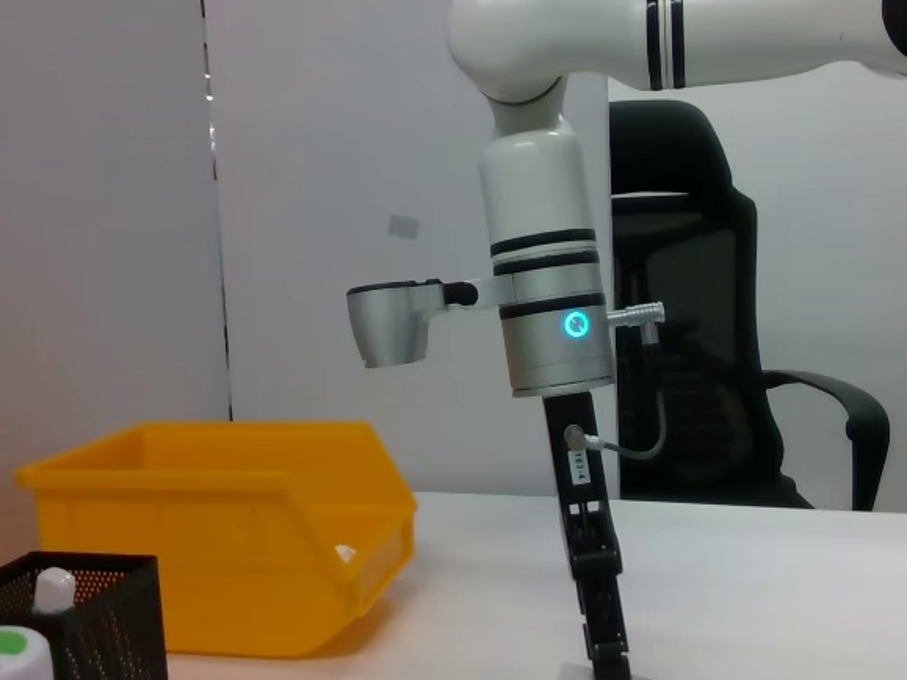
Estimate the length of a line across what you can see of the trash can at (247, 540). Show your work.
Actual span ≈ 23.8 cm
Edge pixels: (41, 540), (414, 540)
Apparent span = 414 − 41 = 373 px
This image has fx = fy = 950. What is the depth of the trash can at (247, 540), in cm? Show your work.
Depth = focal length × actual span ÷ apparent span = 950 × 23.8 ÷ 373 = 60.6 cm
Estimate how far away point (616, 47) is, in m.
0.481
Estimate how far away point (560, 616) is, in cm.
63.3
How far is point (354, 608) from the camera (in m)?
0.571
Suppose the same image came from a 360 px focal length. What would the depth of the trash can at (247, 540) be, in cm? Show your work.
Depth = focal length × actual span ÷ apparent span = 360 × 23.8 ÷ 373 = 23.0 cm
